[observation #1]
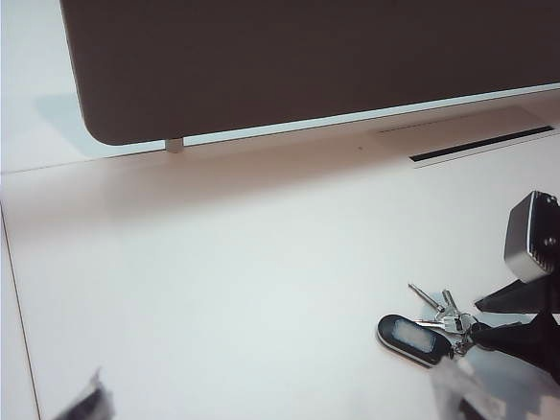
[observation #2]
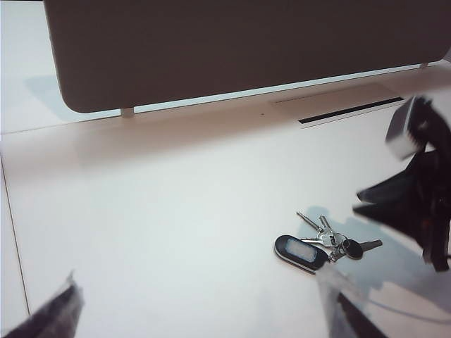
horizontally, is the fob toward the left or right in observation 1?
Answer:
right
